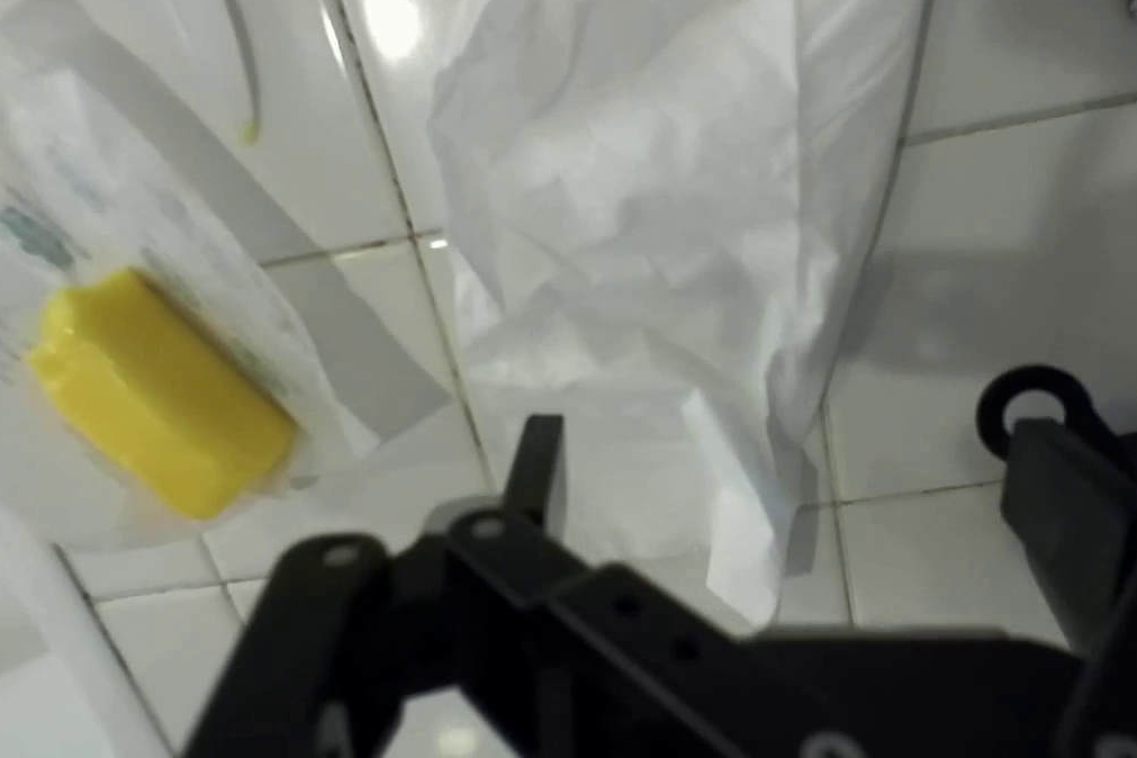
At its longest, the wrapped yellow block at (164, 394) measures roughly 7.7 cm.
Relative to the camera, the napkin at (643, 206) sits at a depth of 22.6 cm.
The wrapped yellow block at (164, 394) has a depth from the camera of 24.1 cm.
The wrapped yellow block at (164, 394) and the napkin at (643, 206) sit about 15.0 cm from each other.
